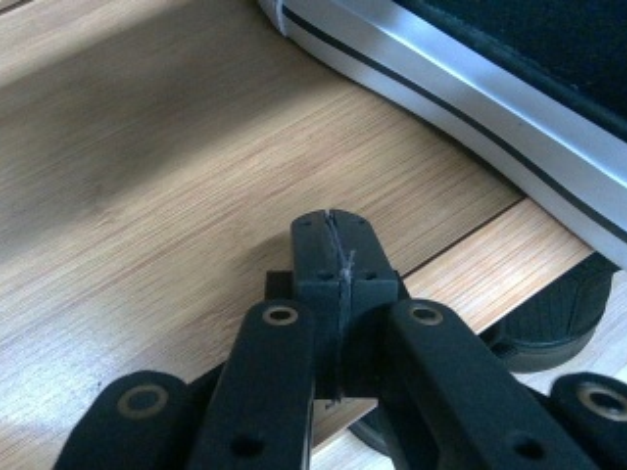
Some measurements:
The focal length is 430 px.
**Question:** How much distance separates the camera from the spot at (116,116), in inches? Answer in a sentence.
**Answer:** Looking through the camera, the spot at (116,116) is about 5.6 inches away.

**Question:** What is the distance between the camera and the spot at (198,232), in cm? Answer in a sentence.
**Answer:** The spot at (198,232) sits 12.0 centimeters from the camera.

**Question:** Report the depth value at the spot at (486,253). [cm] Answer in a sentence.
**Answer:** From where the picture was taken, the spot at (486,253) is about 10.9 centimeters away.

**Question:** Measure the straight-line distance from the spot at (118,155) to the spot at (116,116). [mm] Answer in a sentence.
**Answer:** The spot at (116,116) lies at a distance from the spot at (118,155) of about 18 millimeters.

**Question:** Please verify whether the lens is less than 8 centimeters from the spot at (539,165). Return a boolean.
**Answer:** False

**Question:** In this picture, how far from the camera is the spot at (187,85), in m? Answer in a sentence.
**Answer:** The depth of the spot at (187,85) is 0.147 meters.

